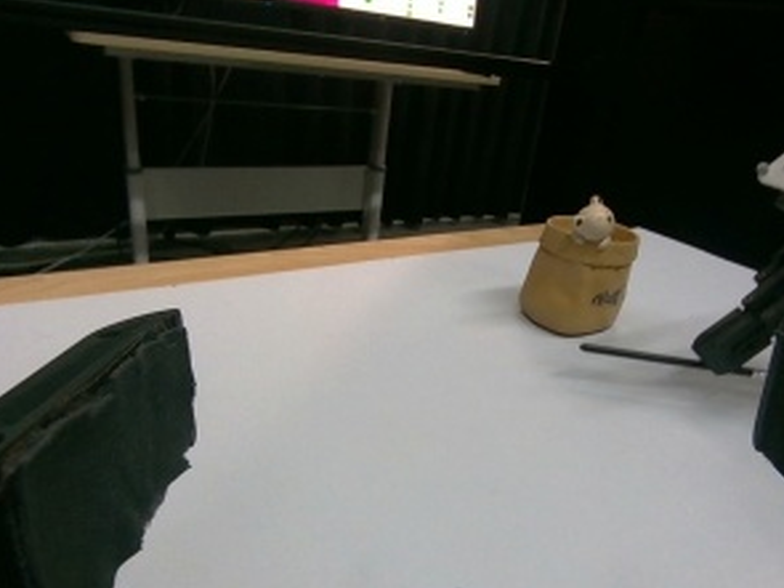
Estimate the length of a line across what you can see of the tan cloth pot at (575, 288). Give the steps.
Real span ≈ 7.6 cm
Edge pixels: (532, 263), (626, 291)
Span in the image = √((626 − 532)² + (291 − 263)²) = 98 px
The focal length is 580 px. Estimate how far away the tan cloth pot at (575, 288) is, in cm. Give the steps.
Depth = focal length × real span ÷ span in the image = 580 × 7.6 ÷ 98 = 45.0 cm
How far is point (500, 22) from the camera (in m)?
2.466
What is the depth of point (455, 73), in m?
1.466
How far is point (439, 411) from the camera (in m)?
0.337
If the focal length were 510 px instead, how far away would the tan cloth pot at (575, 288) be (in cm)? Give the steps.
Depth = focal length × real span ÷ span in the image = 510 × 7.6 ÷ 98 = 39.6 cm
